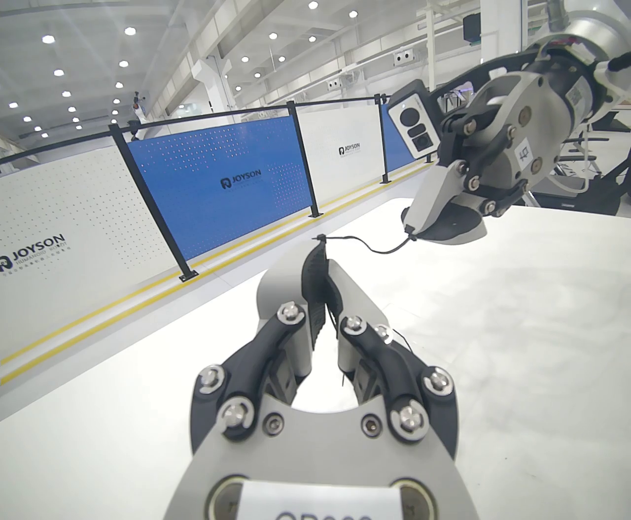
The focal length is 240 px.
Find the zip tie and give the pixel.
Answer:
[367,244]

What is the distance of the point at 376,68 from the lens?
15.643ft

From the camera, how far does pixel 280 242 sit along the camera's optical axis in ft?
7.533

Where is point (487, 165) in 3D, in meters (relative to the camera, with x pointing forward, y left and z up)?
(0.141, -0.103, 0.058)

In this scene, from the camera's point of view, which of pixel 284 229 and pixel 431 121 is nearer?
pixel 431 121

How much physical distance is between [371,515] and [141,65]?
6.838 metres

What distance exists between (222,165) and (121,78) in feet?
16.805

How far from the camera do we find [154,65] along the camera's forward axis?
442.1cm

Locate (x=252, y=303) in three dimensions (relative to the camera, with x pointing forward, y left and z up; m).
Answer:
(0.394, 0.114, -0.072)

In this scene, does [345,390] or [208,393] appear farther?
[345,390]

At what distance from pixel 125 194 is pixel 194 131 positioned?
663mm

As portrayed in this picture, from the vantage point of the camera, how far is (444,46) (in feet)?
13.381

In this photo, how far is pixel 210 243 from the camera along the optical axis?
202.5 centimetres

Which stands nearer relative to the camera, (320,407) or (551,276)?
(320,407)

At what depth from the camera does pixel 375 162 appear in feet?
10.545

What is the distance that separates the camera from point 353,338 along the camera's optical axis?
0.083 meters

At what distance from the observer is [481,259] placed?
374 millimetres

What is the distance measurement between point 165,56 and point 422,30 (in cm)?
491.2
